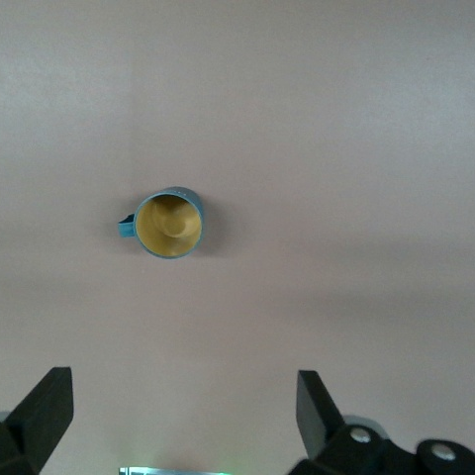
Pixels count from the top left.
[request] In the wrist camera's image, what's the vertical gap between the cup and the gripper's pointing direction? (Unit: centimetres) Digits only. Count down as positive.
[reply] -3.7
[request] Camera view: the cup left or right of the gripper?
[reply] left
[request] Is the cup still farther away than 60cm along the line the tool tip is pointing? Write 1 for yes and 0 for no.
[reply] 0
